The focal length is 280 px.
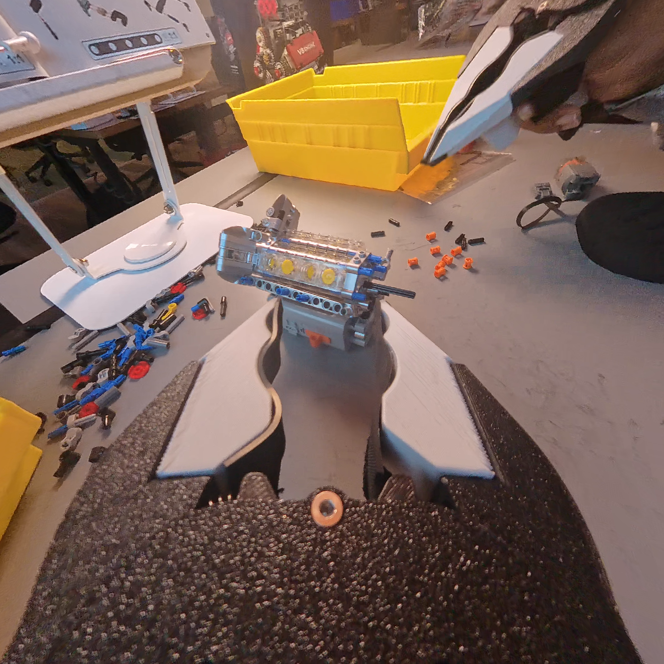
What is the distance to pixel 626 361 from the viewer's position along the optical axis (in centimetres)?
18.5

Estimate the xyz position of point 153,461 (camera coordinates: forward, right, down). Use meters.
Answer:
(0.064, -0.041, 0.030)

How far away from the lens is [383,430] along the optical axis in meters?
0.072

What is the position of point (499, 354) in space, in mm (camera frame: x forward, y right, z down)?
(200, 121, 17)

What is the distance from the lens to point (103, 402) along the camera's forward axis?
212 mm

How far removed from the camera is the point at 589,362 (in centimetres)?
18.7

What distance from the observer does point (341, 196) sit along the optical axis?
0.392m

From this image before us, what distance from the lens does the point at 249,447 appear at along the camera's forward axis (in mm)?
67

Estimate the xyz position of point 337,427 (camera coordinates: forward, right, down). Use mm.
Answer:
(181, 3, 62)

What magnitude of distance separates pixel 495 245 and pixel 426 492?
11.22 inches

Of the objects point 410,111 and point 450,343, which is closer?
point 450,343

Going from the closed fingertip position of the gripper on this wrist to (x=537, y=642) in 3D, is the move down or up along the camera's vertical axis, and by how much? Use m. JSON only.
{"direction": "down", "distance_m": 0.057}

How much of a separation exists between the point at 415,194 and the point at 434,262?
0.481ft

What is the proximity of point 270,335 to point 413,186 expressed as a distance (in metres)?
0.366

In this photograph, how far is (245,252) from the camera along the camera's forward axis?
19.7 centimetres

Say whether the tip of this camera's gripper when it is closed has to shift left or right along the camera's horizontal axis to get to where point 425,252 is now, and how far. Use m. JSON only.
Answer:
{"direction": "right", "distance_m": 0.096}

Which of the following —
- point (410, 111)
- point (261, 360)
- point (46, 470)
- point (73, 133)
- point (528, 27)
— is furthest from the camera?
point (73, 133)

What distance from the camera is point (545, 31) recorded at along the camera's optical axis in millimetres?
195

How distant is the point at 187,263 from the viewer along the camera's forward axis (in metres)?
0.324

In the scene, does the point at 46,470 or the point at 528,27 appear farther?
the point at 528,27

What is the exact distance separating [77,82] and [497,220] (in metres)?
0.389

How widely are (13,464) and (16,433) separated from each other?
17 millimetres

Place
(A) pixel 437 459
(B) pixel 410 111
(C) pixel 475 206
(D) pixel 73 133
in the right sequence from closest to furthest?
(A) pixel 437 459 < (C) pixel 475 206 < (B) pixel 410 111 < (D) pixel 73 133

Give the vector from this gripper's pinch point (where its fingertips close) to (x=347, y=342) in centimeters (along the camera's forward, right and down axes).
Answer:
(5.5, 1.1, 2.2)

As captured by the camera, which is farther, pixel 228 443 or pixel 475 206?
pixel 475 206

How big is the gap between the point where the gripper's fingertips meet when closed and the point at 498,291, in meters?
0.169

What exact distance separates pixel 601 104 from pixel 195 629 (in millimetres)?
407
